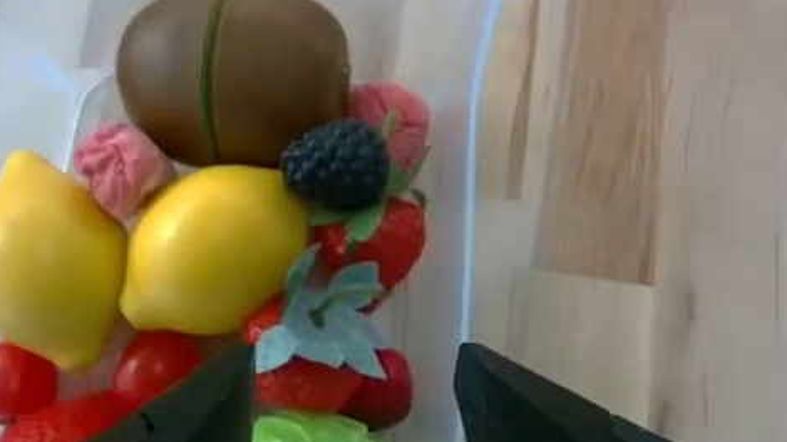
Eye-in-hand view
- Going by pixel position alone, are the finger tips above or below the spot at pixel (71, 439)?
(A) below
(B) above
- B
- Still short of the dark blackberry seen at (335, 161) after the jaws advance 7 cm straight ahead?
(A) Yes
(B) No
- B
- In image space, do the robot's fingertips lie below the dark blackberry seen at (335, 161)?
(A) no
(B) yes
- B
